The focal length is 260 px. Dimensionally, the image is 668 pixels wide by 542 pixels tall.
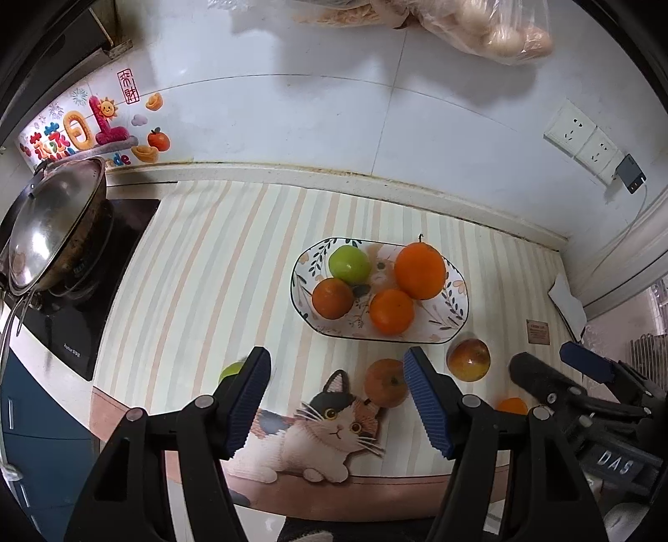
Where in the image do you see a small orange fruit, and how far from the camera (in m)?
[512, 405], 0.286 m

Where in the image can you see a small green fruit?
(231, 370)

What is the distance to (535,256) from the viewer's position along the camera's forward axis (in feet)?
1.52

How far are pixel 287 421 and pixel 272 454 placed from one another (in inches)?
2.10

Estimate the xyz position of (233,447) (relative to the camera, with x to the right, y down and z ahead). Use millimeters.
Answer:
(-32, 52, 64)

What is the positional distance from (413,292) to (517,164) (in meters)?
0.31

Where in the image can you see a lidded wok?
[50,233]

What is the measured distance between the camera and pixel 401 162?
401 mm

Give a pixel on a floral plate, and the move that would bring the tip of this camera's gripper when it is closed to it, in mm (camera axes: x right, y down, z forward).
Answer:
(452, 311), offset (185, 10, 241)

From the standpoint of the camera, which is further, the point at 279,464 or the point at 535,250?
the point at 535,250

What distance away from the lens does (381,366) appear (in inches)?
11.60

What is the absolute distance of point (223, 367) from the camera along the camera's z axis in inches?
12.66

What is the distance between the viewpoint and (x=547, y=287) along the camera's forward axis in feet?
1.41

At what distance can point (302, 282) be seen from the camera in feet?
1.21

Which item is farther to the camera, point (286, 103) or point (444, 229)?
point (444, 229)

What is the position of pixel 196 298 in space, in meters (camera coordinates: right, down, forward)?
(-0.219, 0.024, 0.360)

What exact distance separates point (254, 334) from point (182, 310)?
12.9 cm

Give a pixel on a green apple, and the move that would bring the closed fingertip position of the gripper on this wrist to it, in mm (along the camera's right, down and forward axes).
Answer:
(348, 264), offset (18, -59, 214)

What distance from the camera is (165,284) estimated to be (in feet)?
1.19

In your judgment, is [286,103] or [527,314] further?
[527,314]

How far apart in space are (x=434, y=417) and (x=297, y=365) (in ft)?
0.92

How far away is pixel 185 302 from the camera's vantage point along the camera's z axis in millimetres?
355
